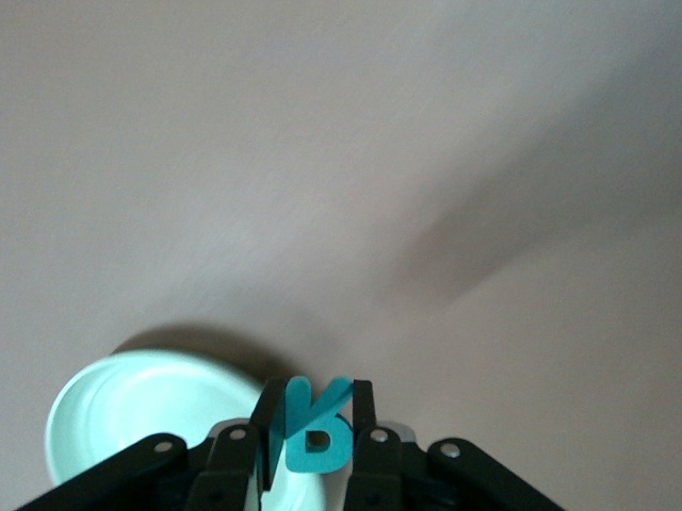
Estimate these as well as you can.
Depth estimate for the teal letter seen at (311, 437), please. 146mm.
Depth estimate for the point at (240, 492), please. 88mm.
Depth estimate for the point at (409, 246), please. 234mm.
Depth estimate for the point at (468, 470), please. 101mm.
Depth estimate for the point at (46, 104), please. 244mm.
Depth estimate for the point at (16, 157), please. 257mm.
